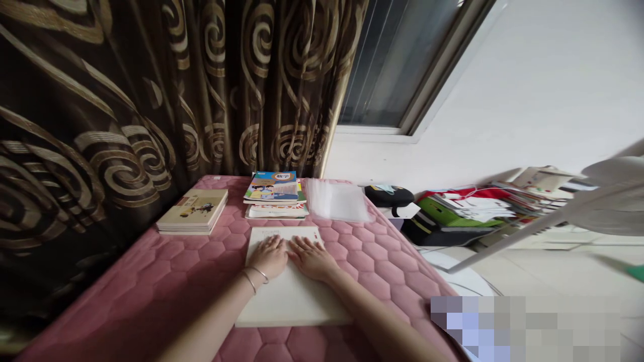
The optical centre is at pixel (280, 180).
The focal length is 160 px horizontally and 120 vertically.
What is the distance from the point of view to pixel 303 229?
512 mm

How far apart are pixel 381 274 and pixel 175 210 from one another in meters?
0.621

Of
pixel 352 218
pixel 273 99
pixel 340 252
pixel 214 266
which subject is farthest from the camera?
pixel 273 99

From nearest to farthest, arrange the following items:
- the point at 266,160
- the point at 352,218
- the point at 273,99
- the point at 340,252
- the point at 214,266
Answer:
the point at 214,266, the point at 340,252, the point at 352,218, the point at 273,99, the point at 266,160

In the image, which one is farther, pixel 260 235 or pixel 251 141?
pixel 251 141

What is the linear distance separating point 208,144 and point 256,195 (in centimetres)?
40.3

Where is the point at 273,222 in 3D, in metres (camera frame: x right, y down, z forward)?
(-0.023, 0.189, 0.538)

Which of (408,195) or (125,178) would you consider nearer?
(125,178)

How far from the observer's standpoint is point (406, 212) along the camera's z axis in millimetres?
1039

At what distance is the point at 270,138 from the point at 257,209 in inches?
17.01

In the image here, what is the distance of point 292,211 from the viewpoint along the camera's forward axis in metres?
0.561

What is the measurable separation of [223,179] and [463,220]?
153.4 centimetres

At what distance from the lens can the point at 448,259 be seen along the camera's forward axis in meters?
1.033

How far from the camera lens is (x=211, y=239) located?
47.0cm

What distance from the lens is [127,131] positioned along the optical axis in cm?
38.1

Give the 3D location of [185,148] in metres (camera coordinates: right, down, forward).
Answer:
(-0.367, -0.167, 0.616)

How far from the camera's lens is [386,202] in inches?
37.34

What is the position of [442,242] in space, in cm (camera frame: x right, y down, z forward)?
(117.6, 59.9, 114.4)

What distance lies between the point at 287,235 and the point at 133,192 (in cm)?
45.1

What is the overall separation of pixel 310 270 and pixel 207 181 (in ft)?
2.184

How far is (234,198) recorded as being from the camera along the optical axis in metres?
0.664

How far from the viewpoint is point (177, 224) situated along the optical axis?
0.460 meters

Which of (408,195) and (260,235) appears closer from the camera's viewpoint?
(260,235)
